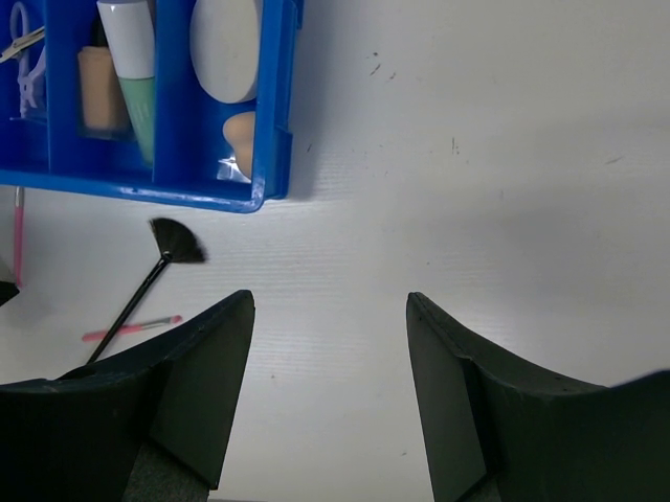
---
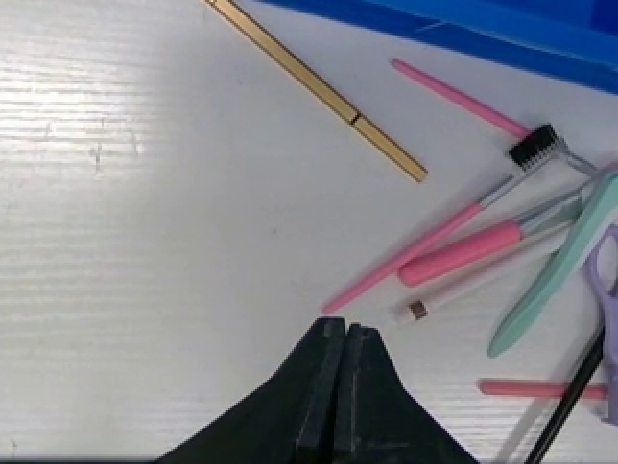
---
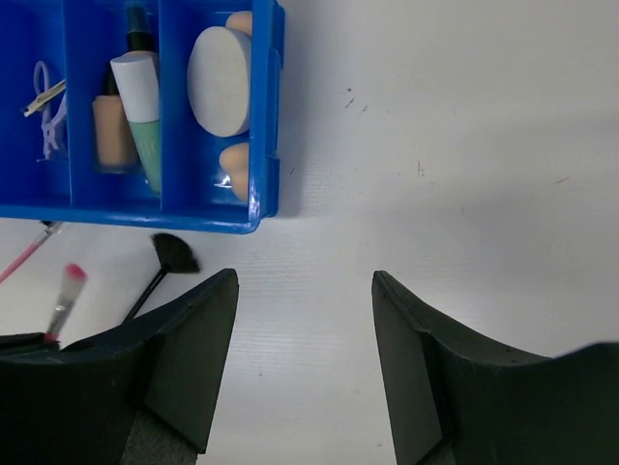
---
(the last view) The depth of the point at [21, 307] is 41.7 cm.
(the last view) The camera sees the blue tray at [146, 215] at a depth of 29.3 cm.
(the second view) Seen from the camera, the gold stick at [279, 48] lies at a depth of 31.5 cm.
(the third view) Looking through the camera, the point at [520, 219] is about 33.6 cm away.
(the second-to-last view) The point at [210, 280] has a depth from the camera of 32.6 cm.
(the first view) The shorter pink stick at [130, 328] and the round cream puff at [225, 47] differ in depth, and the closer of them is the round cream puff.
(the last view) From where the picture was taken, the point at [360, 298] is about 36.6 cm away.
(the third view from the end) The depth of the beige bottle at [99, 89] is 31.4 cm.
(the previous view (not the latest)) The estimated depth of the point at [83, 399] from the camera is 32.5 cm.
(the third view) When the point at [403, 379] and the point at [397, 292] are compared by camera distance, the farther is the point at [397, 292].
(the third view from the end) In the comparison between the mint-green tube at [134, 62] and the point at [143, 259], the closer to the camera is the mint-green tube at [134, 62].
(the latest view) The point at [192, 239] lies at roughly 37.9 cm from the camera.
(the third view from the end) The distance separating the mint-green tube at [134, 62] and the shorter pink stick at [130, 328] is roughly 23.8 cm.
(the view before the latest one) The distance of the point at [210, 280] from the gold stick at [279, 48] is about 10.1 cm.
